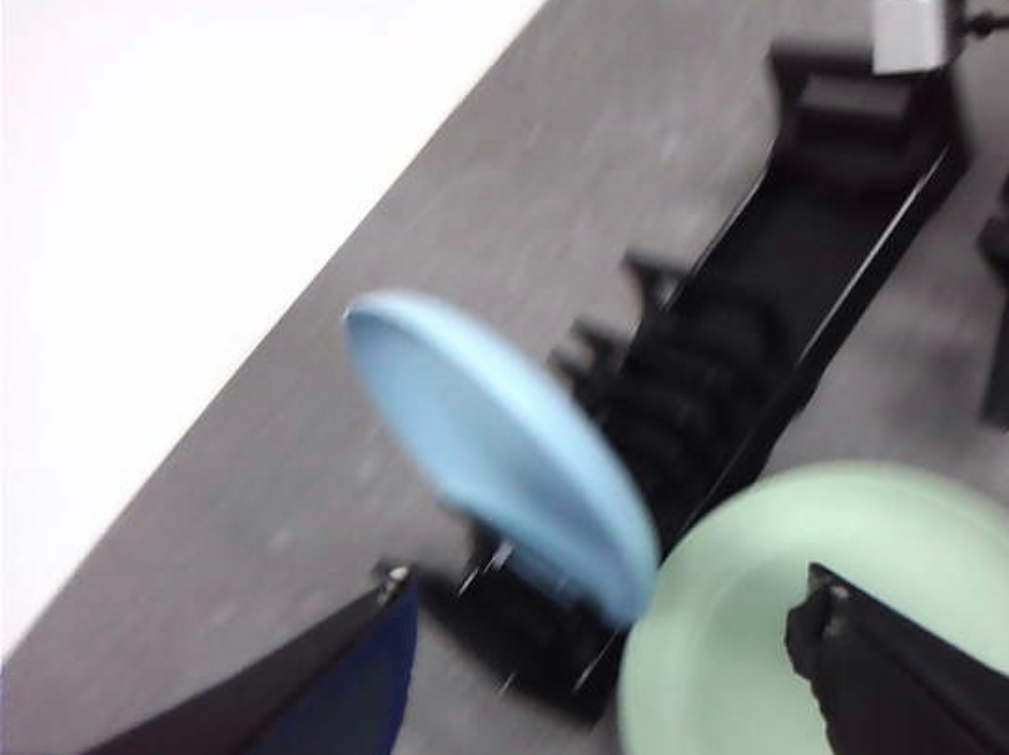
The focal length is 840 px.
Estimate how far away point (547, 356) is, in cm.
59.0
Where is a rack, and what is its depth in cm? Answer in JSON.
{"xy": [821, 256], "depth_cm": 51.4}
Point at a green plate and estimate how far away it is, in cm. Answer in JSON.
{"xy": [756, 722], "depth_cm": 40.5}
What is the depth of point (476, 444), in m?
0.47
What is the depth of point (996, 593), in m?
0.37
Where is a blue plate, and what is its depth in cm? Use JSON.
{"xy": [495, 452], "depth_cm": 46.6}
